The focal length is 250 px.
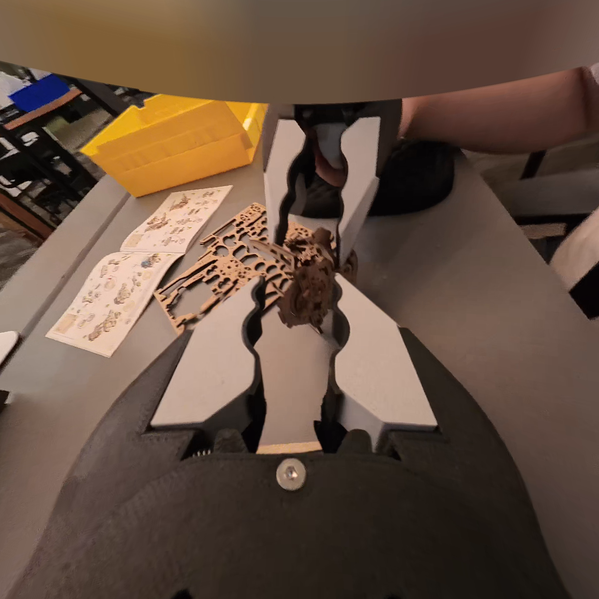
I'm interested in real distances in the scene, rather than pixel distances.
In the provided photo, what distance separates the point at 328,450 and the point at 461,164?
0.32 metres

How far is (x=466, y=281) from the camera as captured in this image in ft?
0.66

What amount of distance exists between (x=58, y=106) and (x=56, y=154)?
398mm

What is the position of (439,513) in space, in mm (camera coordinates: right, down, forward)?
(25, 38, 45)

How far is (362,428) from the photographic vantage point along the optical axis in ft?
0.22

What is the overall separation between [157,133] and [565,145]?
1.77m

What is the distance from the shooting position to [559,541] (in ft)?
0.38

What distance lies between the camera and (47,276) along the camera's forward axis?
426 mm

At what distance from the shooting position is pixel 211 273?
0.992ft

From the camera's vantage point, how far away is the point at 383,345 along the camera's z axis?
0.281 feet

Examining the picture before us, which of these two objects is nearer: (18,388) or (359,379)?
(359,379)

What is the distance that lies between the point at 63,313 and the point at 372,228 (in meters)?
0.42

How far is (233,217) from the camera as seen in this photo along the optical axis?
0.35 metres

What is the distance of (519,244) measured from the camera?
0.675ft

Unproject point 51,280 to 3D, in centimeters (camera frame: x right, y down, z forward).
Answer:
(-40.7, -3.0, 41.2)

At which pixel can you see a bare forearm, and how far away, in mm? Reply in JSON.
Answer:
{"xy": [486, 123], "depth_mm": 238}

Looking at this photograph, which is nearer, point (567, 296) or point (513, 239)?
point (567, 296)

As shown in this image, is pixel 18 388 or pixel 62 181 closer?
pixel 18 388
